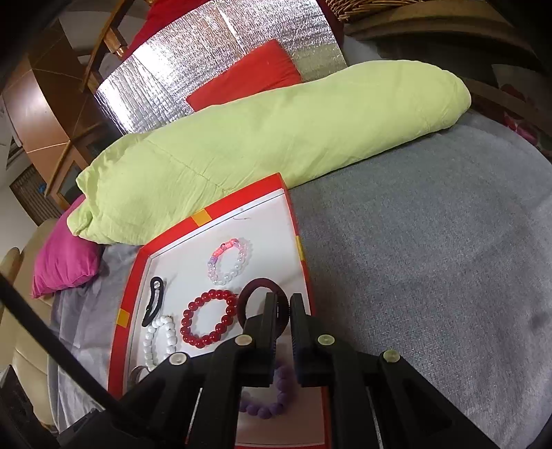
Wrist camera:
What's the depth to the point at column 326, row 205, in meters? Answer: 0.219 meters
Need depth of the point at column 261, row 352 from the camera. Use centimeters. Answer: 7.9 centimeters
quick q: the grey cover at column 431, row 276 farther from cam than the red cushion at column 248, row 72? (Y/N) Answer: N
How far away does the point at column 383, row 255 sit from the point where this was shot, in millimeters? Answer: 156 millimeters
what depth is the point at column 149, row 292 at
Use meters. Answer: 0.262 meters
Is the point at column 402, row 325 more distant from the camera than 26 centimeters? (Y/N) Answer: N
